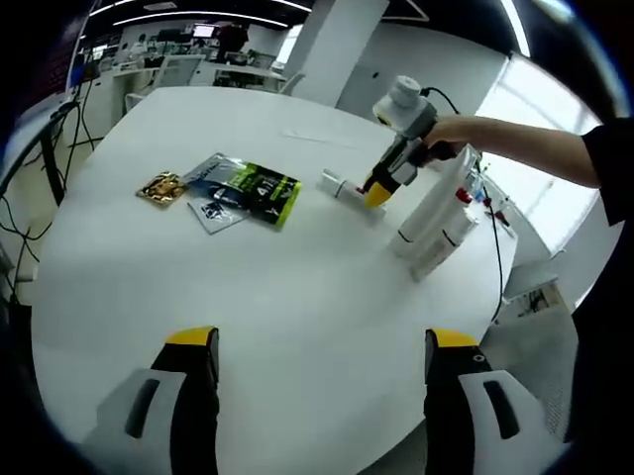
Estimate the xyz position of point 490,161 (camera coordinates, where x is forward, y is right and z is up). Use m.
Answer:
(1.731, 1.972, 0.888)

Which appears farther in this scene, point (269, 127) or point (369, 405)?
point (269, 127)

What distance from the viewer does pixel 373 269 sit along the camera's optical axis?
26.4 cm

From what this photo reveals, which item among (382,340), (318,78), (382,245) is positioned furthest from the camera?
(318,78)

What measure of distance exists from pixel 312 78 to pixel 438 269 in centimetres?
302.1

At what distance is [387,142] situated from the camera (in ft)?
2.93

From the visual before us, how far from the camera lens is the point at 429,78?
1.96m

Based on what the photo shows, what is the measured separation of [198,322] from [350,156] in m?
0.51

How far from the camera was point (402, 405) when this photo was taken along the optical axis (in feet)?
0.48

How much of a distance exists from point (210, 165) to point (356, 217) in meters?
0.24

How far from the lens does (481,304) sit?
0.31 meters

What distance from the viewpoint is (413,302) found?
0.25 m

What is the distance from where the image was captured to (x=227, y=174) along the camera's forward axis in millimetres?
275

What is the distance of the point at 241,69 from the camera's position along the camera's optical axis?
5.488 ft

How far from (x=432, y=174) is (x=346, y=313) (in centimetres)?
88.4

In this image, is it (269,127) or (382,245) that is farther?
(269,127)

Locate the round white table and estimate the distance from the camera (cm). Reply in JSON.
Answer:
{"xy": [248, 298], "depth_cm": 17.7}

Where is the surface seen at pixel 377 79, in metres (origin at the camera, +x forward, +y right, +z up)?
(2.571, 0.901, 2.539)
